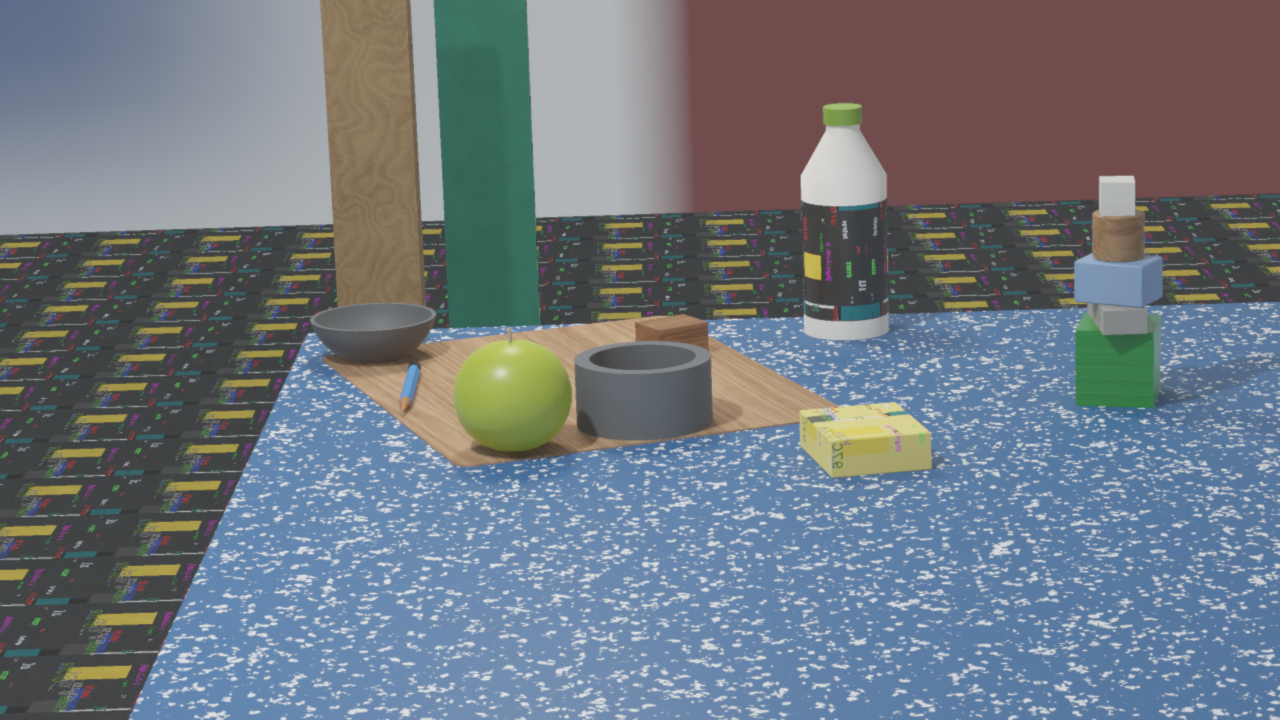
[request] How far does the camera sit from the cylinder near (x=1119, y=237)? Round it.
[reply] 2.2 m from the camera.
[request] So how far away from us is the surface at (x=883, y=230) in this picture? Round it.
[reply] Maybe 2.5 m.
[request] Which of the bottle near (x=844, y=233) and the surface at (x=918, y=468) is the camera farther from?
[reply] Farther: the bottle near (x=844, y=233)
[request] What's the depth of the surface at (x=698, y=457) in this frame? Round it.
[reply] Roughly 2.2 m.
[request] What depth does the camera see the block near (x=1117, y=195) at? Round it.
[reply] About 2.2 m from the camera.
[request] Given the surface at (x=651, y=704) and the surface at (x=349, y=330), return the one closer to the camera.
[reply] Should be the surface at (x=651, y=704).
